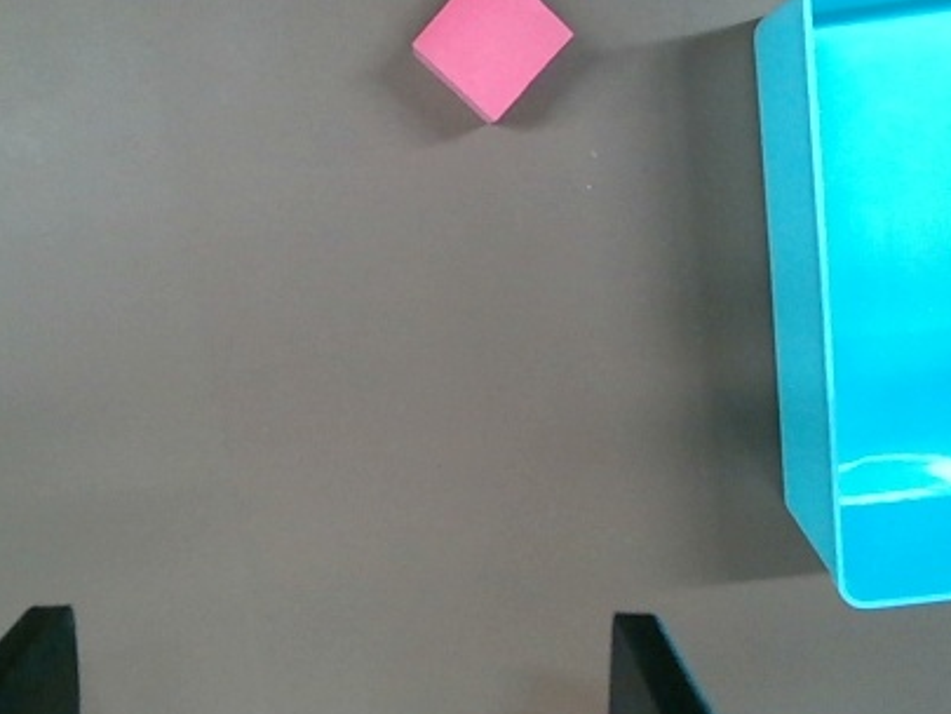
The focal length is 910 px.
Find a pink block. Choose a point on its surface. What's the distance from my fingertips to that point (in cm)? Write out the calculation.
Where the fingertips would meet: pixel (352, 632), depth ≈ 16.4 cm
Pink block: pixel (491, 38), depth ≈ 46.9 cm
Forward = object depth − fingertip depth = 46.9 − 16.4 = 30.5 cm
Right of the fingertips ≈ 5.2 cm
Down from the fingertips ≈ -19.6 cm
Straight-line distance = √(forward² + right² + down²) = √(30.5² + 5.2² + (-19.6)²) = 36.6 cm
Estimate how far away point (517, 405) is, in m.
0.558
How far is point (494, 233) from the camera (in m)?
0.541
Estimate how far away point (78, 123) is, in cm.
53.7
